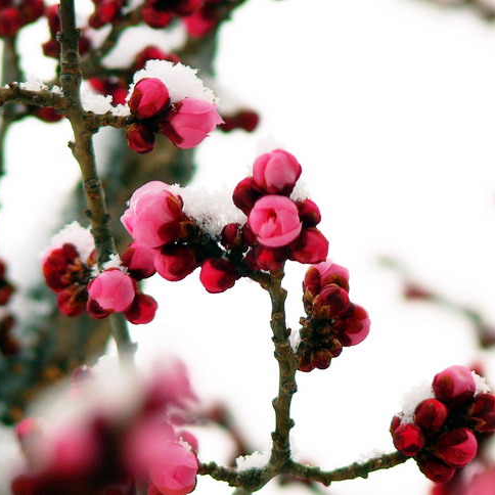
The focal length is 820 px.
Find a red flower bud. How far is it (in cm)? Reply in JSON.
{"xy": [456, 447], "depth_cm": 17.6}
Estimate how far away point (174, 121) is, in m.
0.177
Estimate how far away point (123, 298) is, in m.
0.179
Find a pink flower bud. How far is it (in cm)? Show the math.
Position in the image: (153, 215)
Opposite edges: (153, 246), (154, 181)
Span in the image = √((154 - 153)² + (246 - 181)²) = 65 px
Physical span ≈ 1.3 cm
Depth = focal length × physical span / span in the image = 820 × 1.3 / 65 = 16.4 cm
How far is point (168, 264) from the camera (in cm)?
16.7
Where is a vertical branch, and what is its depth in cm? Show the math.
Position in the image: (283, 371)
Opposite edges: (279, 271), (283, 463)
Span in the image = √((283 - 279)² + (463 - 271)²) = 192 px
Physical span ≈ 4.1 cm
Depth = focal length × physical span / span in the image = 820 × 4.1 / 192 = 17.5 cm
